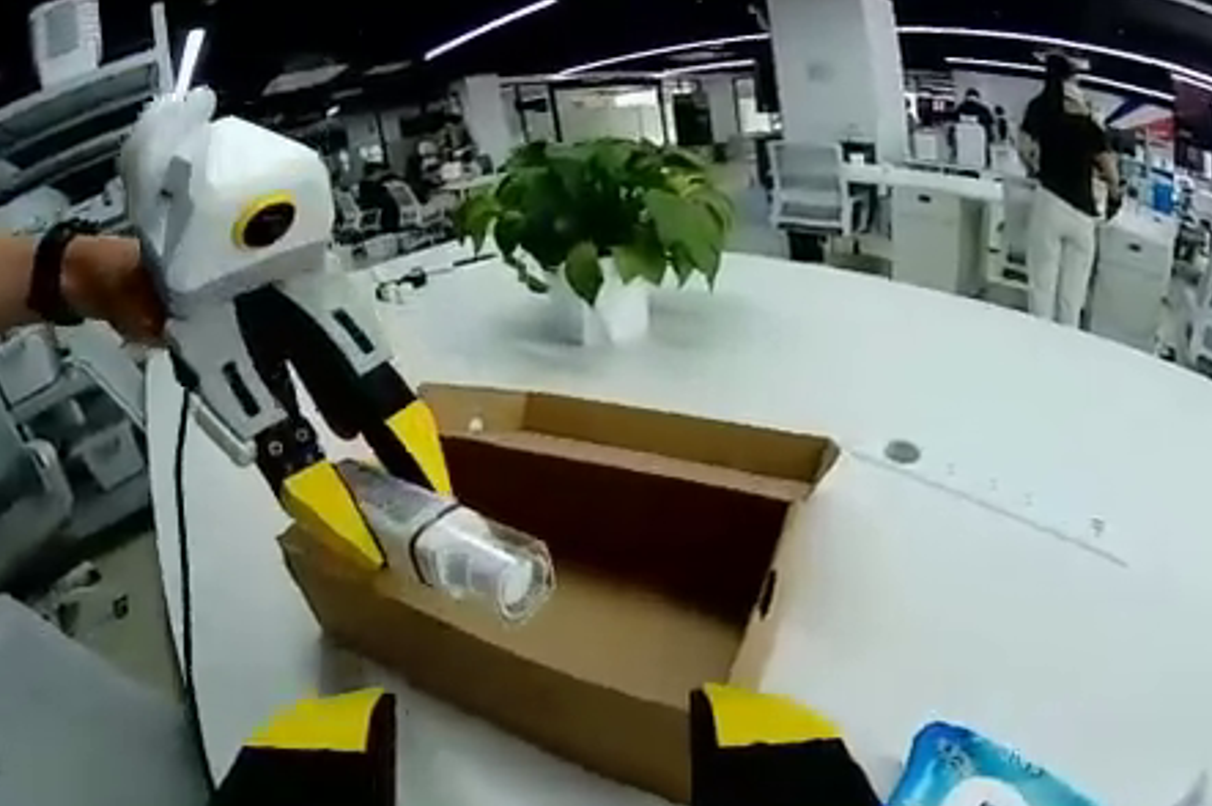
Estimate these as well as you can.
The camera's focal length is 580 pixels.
Once the picture is rotated 180 degrees, which would have the larger top-origin y pixel value, the bottle @ (437, 541) or the potted plant? the potted plant
If the arm drove the camera straight at either of the bottle @ (437, 541) or the potted plant at the same speed, which would leave less time to stop before impact? the bottle
